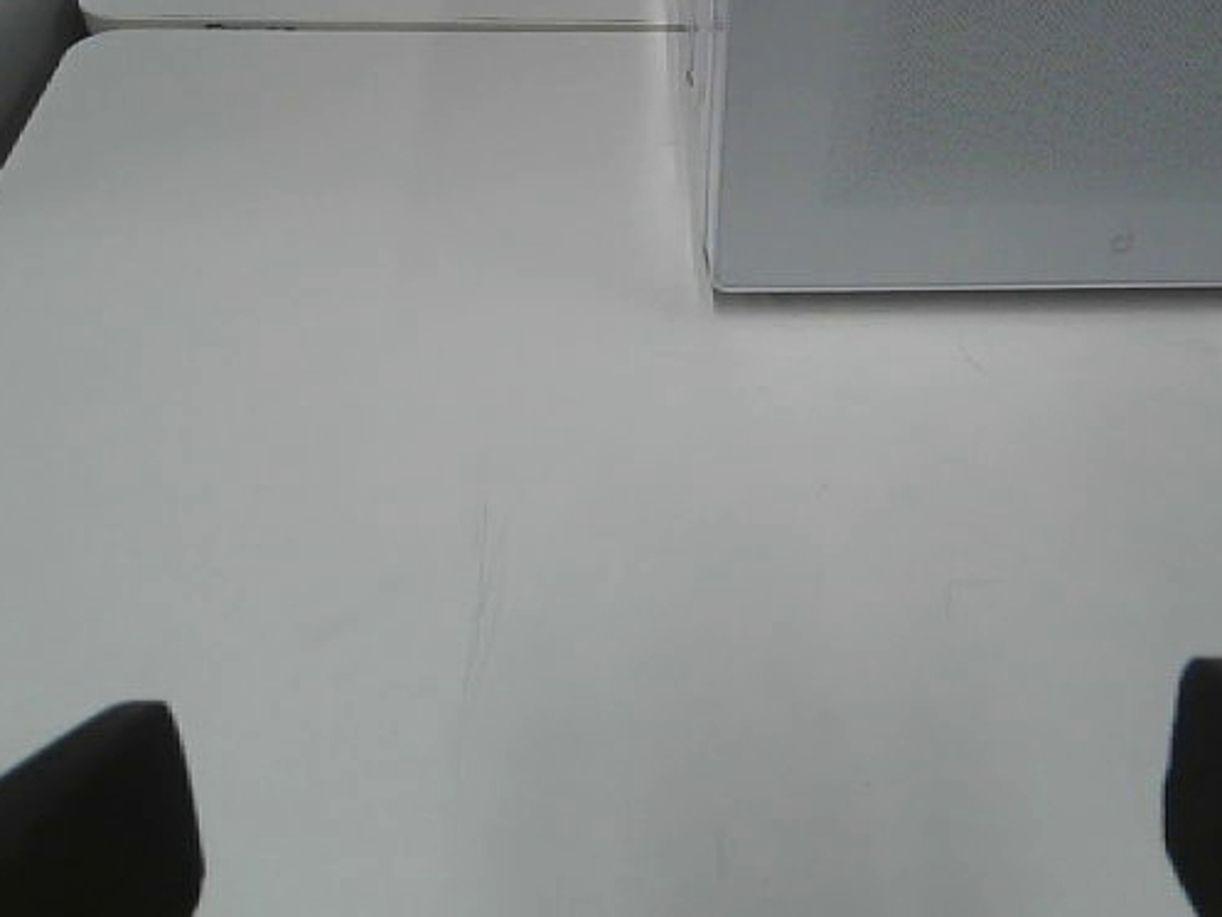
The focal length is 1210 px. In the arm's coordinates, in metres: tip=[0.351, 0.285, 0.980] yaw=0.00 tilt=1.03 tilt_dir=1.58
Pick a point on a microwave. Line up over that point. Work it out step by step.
Microwave: at (930, 111)
Going straight down, the gripper lands: below the picture
Gap right in the picture ≈ 0.093 m
Gap up in the picture ≈ 0.345 m
Picture right, in the arm's axes = (cos(yaw), sin(yaw)) = (cos(0.00), sin(0.00)) = (1.000, 0.000)
Picture up, in the arm's axes = (-sin(yaw), cos(yaw)) = (0.000, 1.000)
Move = gap right · picture right + gap up · picture up = 0.093 · (1.000, 0.000) + 0.345 · (0.000, 1.000) = (0.093, 0.345) m
Target = tip + move = (0.351, 0.285) + (0.093, 0.345) = (0.444, 0.630) m
Distance to move = √(0.093² + 0.345²) = 0.357 m
Already lined up (within 0.02 m)? 0.357 ≥ 0.02, so no
